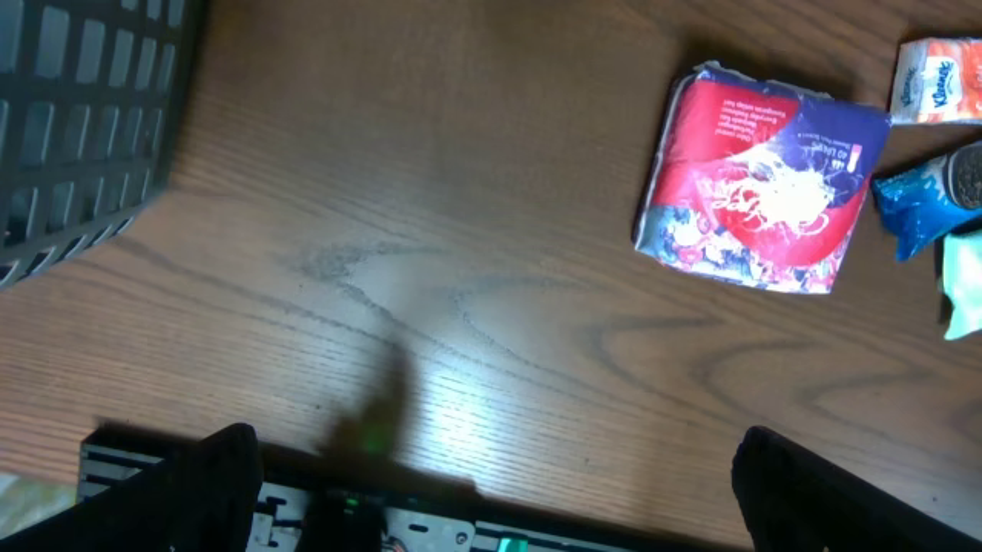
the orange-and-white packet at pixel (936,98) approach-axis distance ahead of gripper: 11 inches
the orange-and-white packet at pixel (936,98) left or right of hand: Right
